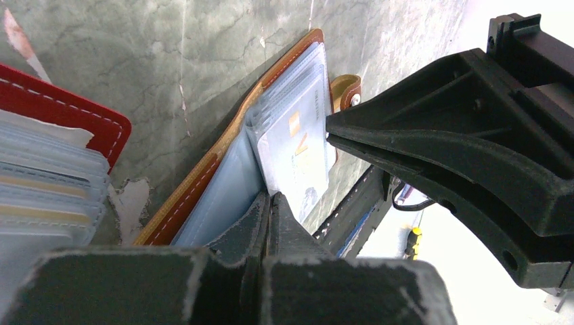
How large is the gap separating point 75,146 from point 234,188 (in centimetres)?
6.1

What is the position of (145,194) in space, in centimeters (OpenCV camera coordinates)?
(-5.2, 1.1, 10.9)

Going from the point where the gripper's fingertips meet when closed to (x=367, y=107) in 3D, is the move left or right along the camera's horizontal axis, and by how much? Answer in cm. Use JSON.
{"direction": "right", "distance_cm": 5.3}

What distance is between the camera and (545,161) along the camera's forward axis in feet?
0.302

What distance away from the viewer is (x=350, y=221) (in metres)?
0.314

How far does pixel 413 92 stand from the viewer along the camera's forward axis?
0.531ft

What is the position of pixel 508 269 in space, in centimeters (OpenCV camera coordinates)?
(8.8, 4.1, 11.4)

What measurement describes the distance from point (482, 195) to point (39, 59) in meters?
0.155

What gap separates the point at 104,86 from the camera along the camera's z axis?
0.087 metres

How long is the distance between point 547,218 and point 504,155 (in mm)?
22

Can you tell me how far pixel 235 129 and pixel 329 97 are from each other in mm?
72

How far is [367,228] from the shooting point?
14.53 inches

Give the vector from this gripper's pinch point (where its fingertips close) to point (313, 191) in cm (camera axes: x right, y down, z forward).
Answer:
(2.3, 0.0, 3.5)

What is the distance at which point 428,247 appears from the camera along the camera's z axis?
41.46 inches

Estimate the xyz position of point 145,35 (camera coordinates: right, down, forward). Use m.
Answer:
(-0.044, -0.041, 0.092)

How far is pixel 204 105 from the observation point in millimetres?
118

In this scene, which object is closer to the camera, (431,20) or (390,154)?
(390,154)

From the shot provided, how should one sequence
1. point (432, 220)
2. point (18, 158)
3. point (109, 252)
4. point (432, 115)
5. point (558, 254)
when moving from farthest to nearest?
point (432, 220), point (432, 115), point (558, 254), point (18, 158), point (109, 252)

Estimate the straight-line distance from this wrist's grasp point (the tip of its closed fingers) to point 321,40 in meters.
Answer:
0.093

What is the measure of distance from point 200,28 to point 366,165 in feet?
0.775

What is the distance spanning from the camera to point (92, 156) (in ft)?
0.255

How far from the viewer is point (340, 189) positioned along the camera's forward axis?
0.266 meters

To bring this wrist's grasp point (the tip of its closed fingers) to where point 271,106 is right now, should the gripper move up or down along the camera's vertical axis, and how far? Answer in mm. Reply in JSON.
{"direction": "up", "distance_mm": 44}

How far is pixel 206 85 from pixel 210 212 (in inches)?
1.98

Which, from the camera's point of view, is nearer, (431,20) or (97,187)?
(97,187)

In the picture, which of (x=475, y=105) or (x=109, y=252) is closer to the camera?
(x=109, y=252)

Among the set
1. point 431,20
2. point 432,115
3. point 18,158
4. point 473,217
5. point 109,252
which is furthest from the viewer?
point 431,20
